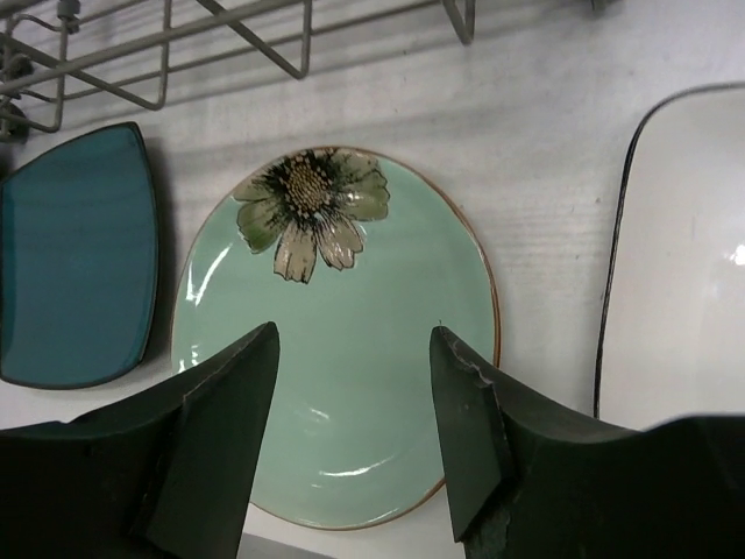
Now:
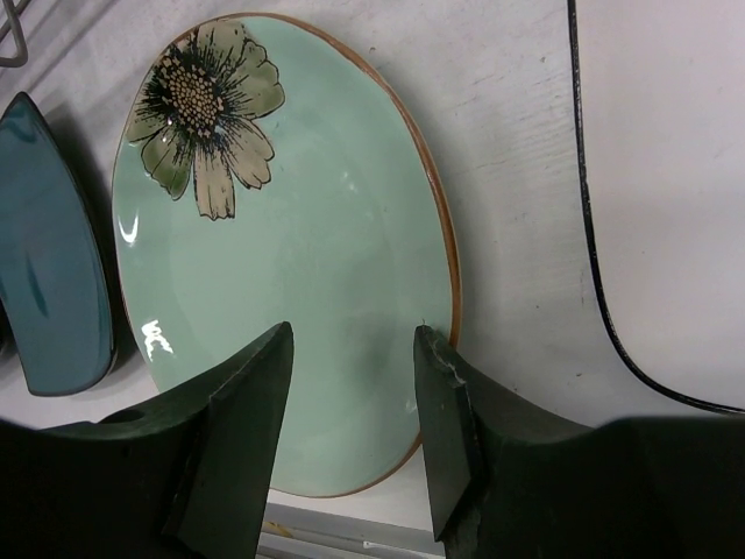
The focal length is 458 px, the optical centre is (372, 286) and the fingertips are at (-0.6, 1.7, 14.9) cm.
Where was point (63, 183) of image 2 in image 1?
[139, 201]
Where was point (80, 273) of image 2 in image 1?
[126, 280]
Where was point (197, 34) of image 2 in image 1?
[335, 151]
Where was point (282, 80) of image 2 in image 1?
[389, 204]
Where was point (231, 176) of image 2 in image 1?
[316, 252]
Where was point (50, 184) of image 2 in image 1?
[124, 197]
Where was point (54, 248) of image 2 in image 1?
[101, 250]
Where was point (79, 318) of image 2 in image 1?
[107, 319]
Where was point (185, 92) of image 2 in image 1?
[301, 181]
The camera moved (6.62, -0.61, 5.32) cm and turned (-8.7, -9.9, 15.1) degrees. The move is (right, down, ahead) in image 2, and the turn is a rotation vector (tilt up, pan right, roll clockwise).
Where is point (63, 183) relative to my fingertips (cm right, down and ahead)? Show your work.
Match in image 1: (139, 201)
Lens distortion: small
With the camera's turn undone = (139, 201) rotated by (8.7, 9.9, -15.1) degrees = (204, 188)
Disparity in x = 204 - 63 = 141 px
Pixels from centre = 204 - 372 = -168 px
Depth = (focal length * move right - pixels from centre * move ahead) / disparity = (458 * 6.62 - (-168) * 5.32) / 141 = (3031.96 - (-893.76)) / 141 = 3925.72 / 141 = 27.8 cm
Right of the camera ≈ -19.1 cm
Down from the camera ≈ -6.3 cm
Offset = (right, down, depth) - fingertips = (-19.1, -6.3, 27.8) - (-0.6, 1.7, 14.9) = (-18.5, -8.0, 12.9) cm
Between the fingers? no
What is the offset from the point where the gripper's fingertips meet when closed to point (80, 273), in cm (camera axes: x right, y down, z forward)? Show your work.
Match in image 1: (126, 280)
Lens distortion: small
With the camera's turn undone = (126, 280) rotated by (8.7, 9.9, -15.1) degrees = (216, 264)
Disparity in x = 216 - 80 = 136 px
Pixels from centre = 216 - 372 = -156 px
Depth = (focal length * move right - pixels from centre * move ahead) / disparity = (458 * 6.62 - (-156) * 5.32) / 136 = (3031.96 - (-829.92)) / 136 = 3861.88 / 136 = 28.4 cm
Right of the camera ≈ -18.4 cm
Down from the camera ≈ -0.8 cm
Offset = (right, down, depth) - fingertips = (-18.4, -0.8, 28.4) - (-0.6, 1.7, 14.9) = (-17.8, -2.5, 13.5) cm
Between the fingers? no
